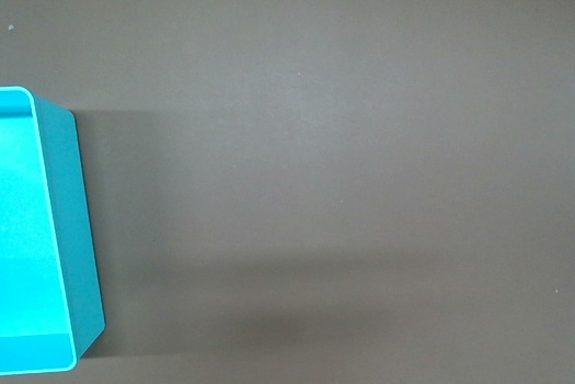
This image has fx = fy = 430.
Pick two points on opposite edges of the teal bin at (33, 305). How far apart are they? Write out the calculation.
True size ≈ 32.3 cm
Edges: (34, 96), (34, 372)
Apparent size = 372 − 96 = 276 px
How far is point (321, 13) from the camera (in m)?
0.533
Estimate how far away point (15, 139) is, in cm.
54.3
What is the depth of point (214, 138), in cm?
55.8
